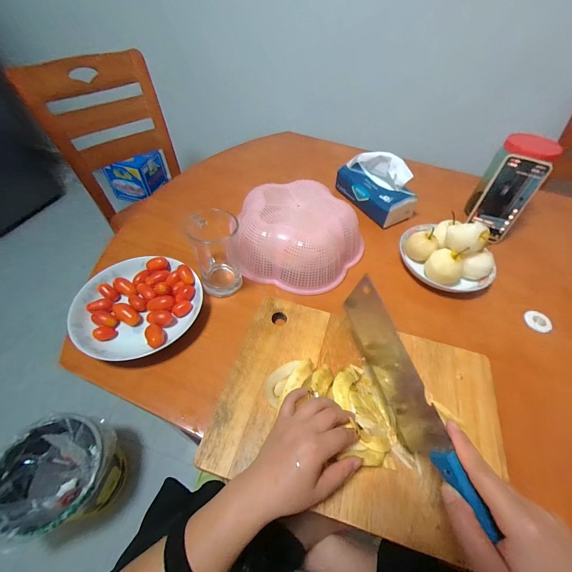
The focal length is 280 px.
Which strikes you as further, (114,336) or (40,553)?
(40,553)

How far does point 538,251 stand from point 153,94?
1.27 metres

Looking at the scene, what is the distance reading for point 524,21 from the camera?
0.94m

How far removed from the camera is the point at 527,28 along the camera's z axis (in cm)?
94.6

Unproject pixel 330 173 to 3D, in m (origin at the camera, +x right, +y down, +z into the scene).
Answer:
(0.126, -0.319, 0.799)

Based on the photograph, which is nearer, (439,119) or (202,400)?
(202,400)

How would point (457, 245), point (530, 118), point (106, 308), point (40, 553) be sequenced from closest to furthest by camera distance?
point (106, 308) → point (457, 245) → point (40, 553) → point (530, 118)

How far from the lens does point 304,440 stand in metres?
0.28

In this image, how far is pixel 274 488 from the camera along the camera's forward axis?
10.23 inches

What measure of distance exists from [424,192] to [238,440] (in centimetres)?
70.7

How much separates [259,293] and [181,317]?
138 millimetres

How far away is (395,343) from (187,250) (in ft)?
1.43

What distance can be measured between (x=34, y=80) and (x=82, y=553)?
132.5 centimetres

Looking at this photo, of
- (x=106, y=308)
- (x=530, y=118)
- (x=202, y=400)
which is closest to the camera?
(x=202, y=400)

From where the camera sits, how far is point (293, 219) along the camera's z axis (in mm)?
480

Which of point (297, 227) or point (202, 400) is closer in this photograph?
point (202, 400)

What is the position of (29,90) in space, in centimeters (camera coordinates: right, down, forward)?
(-73.7, -56.0, 81.0)

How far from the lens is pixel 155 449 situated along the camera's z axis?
90.5 centimetres

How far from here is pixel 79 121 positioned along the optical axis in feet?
3.06

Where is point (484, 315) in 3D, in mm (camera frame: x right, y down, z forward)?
(342, 51, 486)

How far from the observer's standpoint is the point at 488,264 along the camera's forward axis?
495mm

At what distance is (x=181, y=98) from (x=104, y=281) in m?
0.94

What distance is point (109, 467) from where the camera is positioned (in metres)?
0.76
